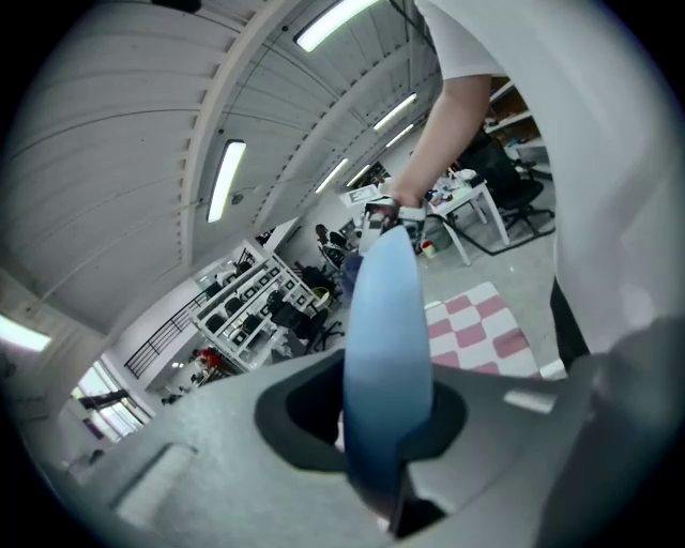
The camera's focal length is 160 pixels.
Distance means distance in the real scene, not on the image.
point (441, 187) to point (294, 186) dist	11.0 feet.
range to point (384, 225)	0.9 feet.
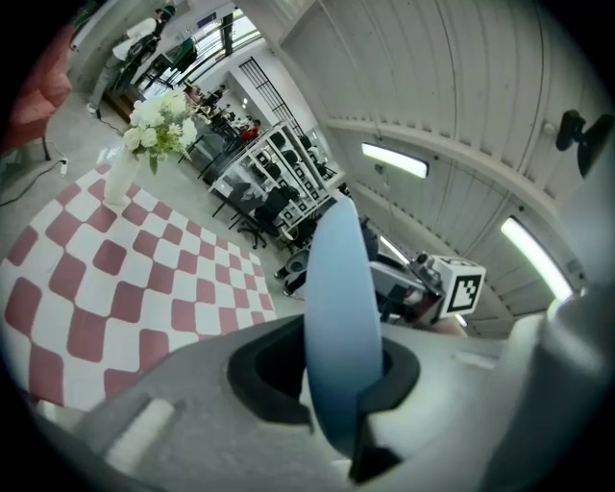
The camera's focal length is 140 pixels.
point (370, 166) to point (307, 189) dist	5.1 feet.
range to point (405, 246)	13.2 feet.
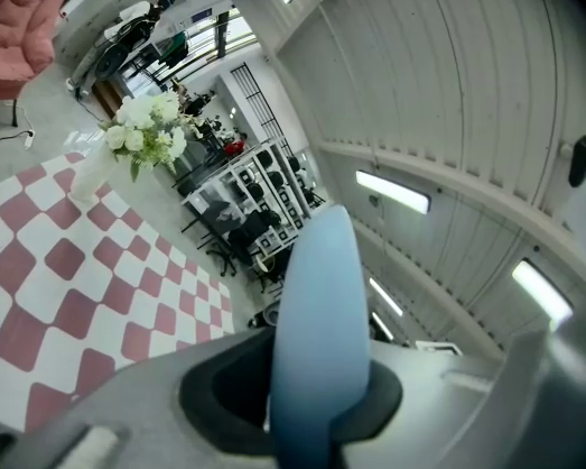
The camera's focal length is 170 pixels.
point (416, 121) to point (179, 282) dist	7.8 feet.
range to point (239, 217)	6.5 feet.
